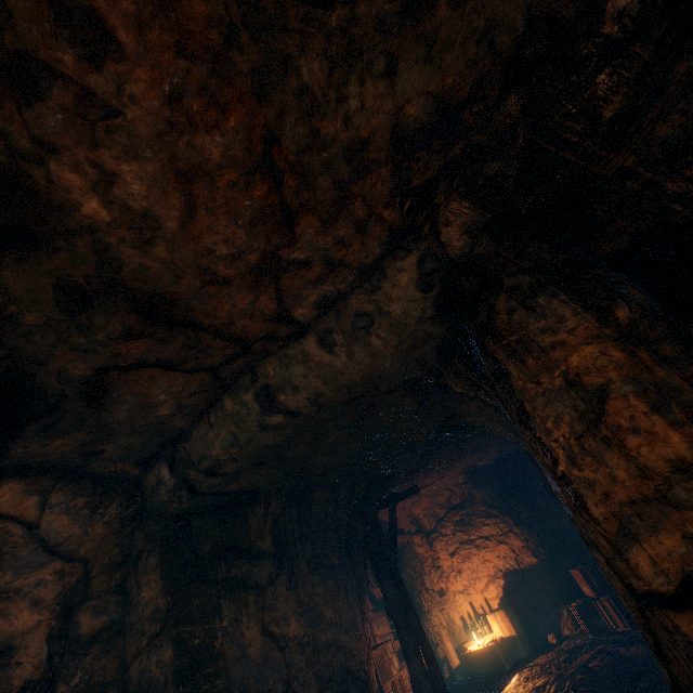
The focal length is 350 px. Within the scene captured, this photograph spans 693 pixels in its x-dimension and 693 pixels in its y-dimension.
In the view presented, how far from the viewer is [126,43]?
2076mm

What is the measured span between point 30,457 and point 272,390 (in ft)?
9.80

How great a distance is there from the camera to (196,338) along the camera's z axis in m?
4.04

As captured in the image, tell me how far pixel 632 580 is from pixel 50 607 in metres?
6.40

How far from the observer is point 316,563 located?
6.94 meters

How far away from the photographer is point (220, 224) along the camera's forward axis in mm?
3104

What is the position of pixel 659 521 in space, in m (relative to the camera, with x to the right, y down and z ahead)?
(1.95, 1.09, 2.16)

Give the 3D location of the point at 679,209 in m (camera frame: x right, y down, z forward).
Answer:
(2.78, -1.15, 2.90)

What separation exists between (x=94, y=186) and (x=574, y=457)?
4115 millimetres

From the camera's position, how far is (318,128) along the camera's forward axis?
9.08ft

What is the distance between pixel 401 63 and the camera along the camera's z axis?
8.50 feet

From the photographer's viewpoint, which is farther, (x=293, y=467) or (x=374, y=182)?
(x=293, y=467)

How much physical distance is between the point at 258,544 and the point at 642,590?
5403mm

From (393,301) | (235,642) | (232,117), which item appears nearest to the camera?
(232,117)

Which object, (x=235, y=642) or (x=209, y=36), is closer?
(x=209, y=36)

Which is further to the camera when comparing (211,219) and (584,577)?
(584,577)

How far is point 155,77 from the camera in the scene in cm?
223

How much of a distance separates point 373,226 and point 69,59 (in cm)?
252

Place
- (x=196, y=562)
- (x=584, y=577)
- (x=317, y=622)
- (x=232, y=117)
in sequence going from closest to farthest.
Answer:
(x=232, y=117), (x=196, y=562), (x=317, y=622), (x=584, y=577)

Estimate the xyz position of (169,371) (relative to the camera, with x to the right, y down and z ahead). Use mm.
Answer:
(-2175, 313, 4258)

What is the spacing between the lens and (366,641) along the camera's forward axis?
6.81 meters

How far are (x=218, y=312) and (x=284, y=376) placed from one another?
1.25 m

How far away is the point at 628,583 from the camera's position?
2387 mm
